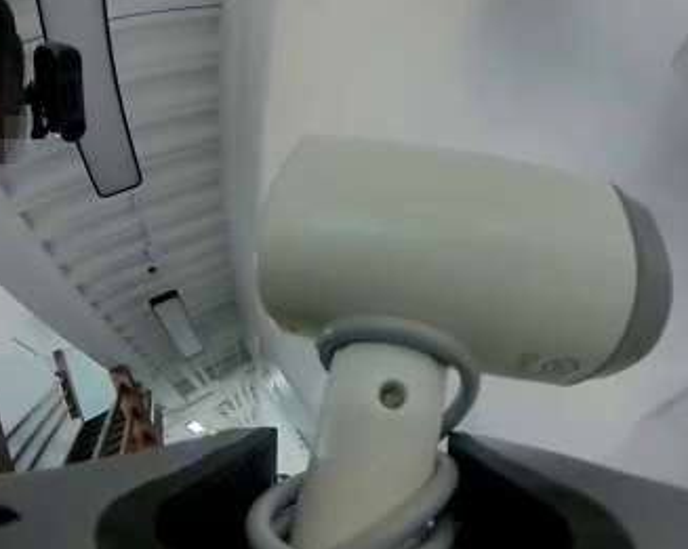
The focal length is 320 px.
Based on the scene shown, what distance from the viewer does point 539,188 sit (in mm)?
74

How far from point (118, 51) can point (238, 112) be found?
0.605 meters

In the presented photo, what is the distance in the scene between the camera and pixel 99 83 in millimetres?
820

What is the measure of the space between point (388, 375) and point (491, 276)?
3.4cm

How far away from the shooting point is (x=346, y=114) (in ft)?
2.604

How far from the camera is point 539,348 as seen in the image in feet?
0.243

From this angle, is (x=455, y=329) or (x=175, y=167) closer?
(x=455, y=329)

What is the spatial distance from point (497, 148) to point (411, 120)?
0.693 ft

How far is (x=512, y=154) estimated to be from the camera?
483 millimetres

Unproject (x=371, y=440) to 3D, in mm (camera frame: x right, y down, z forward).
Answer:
(6, 40, 71)

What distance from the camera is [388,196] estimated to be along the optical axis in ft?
0.247

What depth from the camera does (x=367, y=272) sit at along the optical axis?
7.3cm

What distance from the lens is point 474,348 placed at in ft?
0.254

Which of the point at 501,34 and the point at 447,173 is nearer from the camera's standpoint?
the point at 447,173

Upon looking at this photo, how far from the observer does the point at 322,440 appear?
0.078 meters

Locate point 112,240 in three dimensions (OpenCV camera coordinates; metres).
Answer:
(-1.513, -0.219, 1.849)

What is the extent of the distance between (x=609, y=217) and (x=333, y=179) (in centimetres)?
7.5

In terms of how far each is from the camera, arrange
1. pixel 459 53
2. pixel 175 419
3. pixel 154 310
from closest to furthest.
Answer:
pixel 459 53 → pixel 154 310 → pixel 175 419

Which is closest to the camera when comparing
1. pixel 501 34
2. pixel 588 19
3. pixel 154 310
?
pixel 588 19

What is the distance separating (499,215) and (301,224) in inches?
1.89

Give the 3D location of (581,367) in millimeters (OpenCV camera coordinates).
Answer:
(67, 26, 75)

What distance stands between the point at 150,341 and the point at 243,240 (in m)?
1.860

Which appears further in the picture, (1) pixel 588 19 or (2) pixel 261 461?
(1) pixel 588 19
